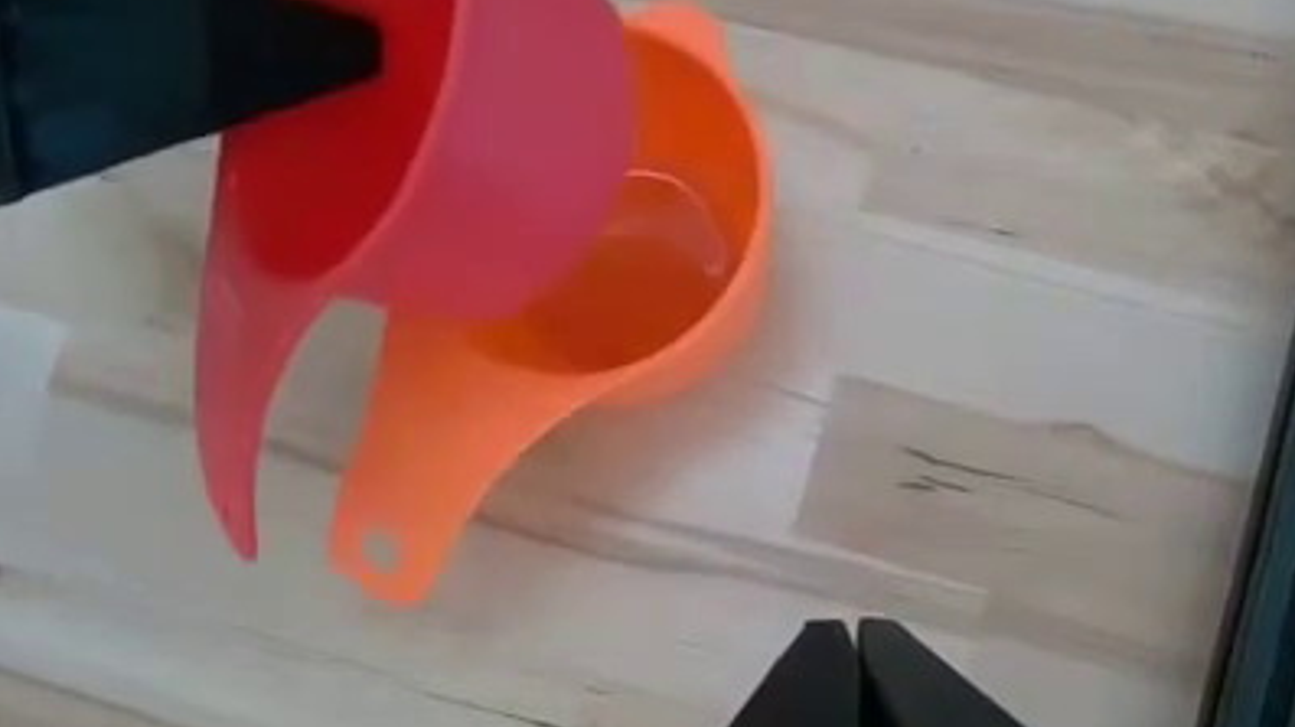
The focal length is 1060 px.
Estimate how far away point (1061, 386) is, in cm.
27.2
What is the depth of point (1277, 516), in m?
0.248
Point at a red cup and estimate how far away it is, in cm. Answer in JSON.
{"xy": [389, 138], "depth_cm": 18.9}
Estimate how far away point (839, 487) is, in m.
0.275
